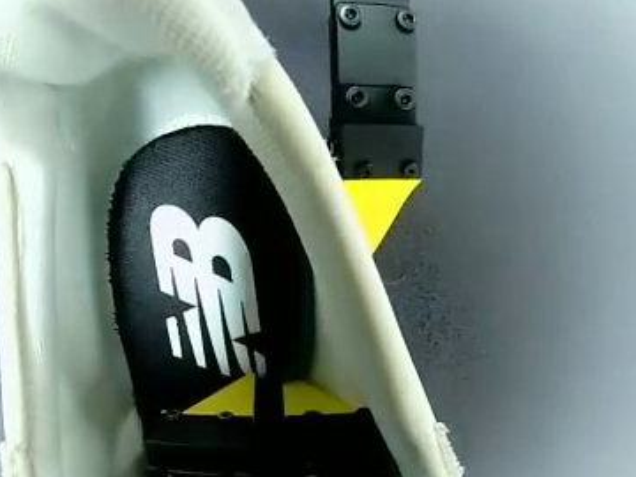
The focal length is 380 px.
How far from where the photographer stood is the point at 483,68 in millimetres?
154

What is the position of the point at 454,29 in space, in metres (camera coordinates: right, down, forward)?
(0.071, -0.102, 0.155)

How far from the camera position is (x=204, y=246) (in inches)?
3.97

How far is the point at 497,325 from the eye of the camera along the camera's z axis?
142 millimetres

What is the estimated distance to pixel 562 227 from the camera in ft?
0.487

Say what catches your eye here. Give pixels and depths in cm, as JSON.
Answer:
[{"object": "insole", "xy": [211, 280], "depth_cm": 10.2}]

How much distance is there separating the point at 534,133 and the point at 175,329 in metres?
0.172

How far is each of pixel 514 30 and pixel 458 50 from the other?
46 mm

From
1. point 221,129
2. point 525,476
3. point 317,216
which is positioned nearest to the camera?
point 317,216

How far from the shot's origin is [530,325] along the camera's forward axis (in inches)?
5.63

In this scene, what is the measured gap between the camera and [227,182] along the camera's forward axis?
99mm

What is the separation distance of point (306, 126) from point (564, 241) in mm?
149

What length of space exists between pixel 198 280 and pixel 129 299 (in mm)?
23

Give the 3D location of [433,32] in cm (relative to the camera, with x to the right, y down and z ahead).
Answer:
(5.8, -9.7, 15.4)

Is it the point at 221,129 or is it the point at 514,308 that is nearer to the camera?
the point at 221,129

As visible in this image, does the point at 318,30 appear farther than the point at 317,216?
Yes

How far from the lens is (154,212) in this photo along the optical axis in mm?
99

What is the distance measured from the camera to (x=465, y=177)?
0.147 m
